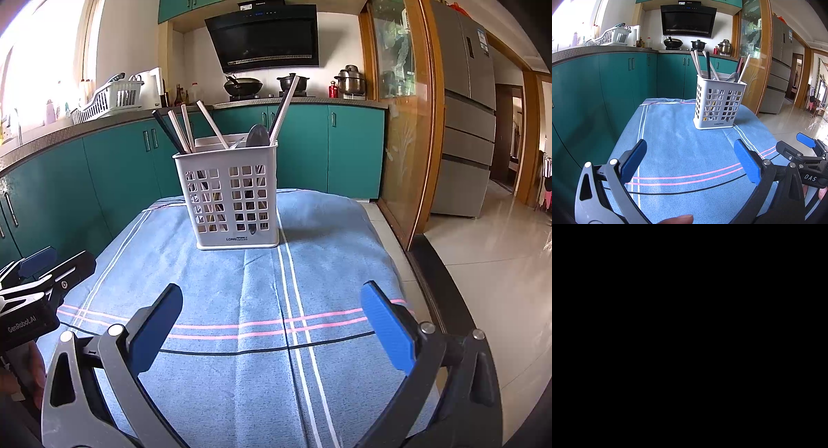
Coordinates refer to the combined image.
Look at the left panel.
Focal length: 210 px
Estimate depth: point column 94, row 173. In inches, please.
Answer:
20.9 in or so.
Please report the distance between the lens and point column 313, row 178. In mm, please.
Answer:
About 1534 mm.
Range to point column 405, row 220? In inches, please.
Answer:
Point column 405, row 220 sits about 41.6 in away.
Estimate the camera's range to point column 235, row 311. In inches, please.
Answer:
I'd estimate 9.0 in.
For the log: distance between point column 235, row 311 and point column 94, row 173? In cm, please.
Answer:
Looks like 70.9 cm.
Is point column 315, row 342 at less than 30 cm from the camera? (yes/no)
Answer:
yes
